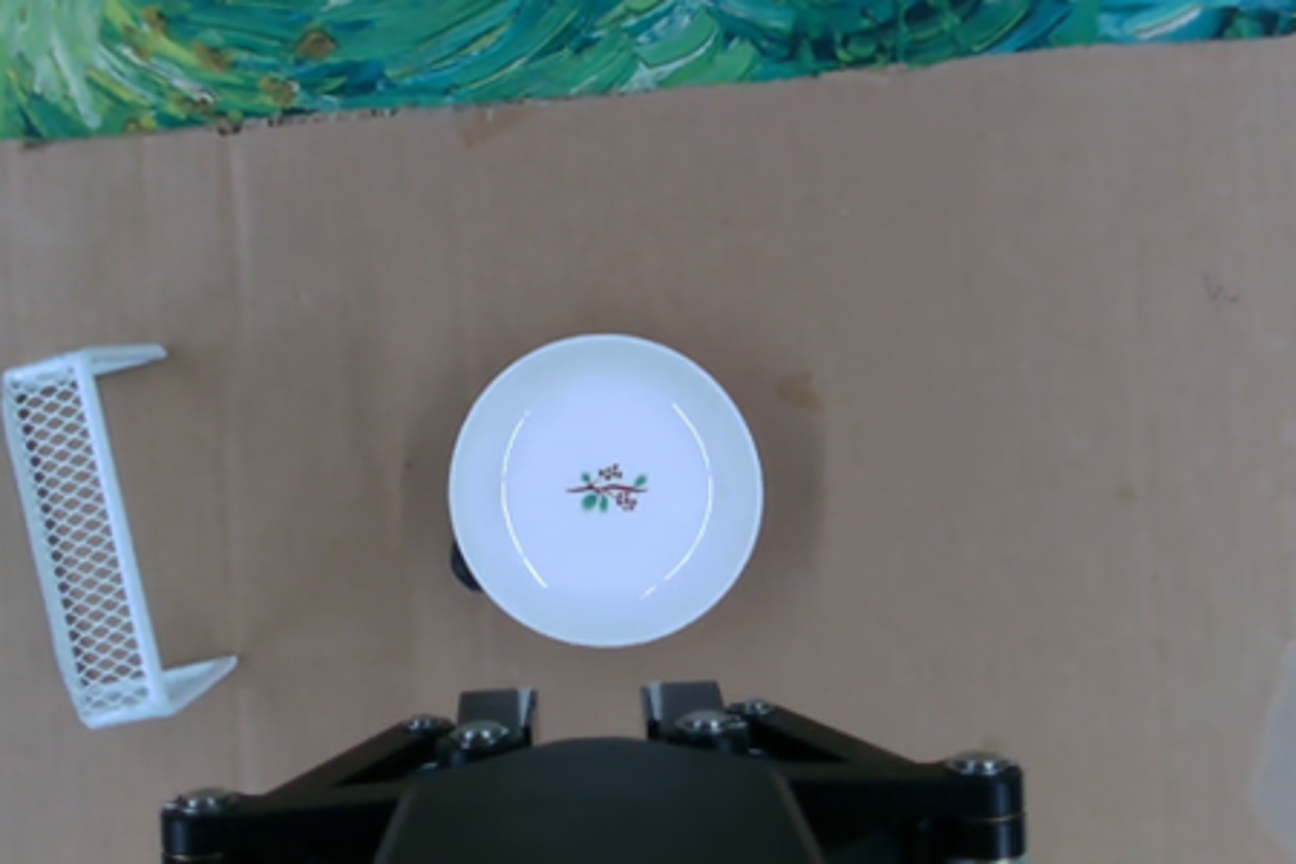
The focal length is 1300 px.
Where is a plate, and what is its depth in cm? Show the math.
Pixel: (609, 493)
Edges: (450, 491), (761, 491)
Size in the image = 761 - 450 = 311 px
Actual size ≈ 10.3 cm
Distance = focal length * actual size / size in the image = 1300 * 10.3 / 311 = 43.1 cm
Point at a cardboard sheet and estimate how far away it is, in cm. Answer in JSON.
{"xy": [1032, 275], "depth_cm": 43.1}
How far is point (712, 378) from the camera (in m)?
0.422
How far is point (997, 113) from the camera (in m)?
0.432
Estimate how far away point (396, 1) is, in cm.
45.4
